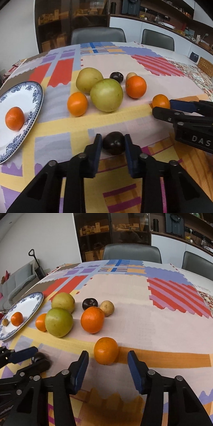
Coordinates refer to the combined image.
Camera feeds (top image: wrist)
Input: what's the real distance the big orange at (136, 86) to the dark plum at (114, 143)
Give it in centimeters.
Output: It comes to 9.8 centimeters.
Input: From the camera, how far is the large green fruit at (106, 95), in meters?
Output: The depth is 0.130 meters.
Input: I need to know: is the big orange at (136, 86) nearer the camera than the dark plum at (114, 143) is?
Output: no
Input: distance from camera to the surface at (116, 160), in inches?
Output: Somewhere near 4.2 inches.
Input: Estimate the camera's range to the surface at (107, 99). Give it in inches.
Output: About 5.2 inches from the camera.
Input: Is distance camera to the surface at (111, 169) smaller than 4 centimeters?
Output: no
